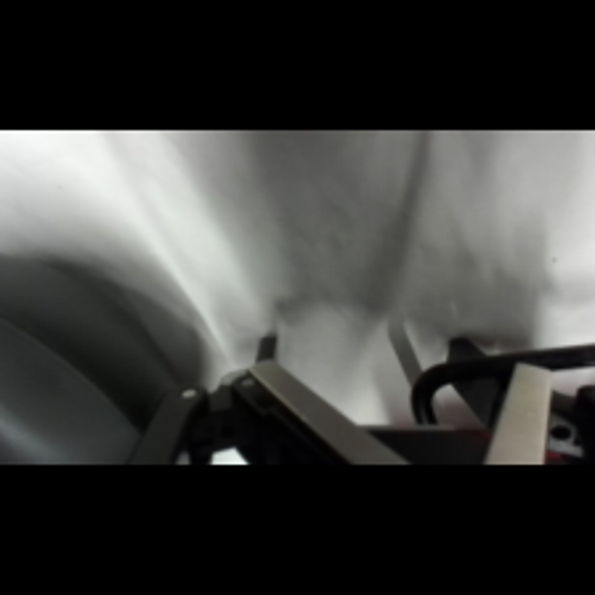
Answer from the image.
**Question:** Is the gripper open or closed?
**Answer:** It looks open

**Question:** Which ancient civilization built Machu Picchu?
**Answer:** Machu Picchu was built by the Inca.

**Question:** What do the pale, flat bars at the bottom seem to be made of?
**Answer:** Metal, by the look of it

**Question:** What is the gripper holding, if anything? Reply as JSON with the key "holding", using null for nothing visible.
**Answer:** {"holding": null}

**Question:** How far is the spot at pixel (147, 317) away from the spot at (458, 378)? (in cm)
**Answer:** 13.9 cm

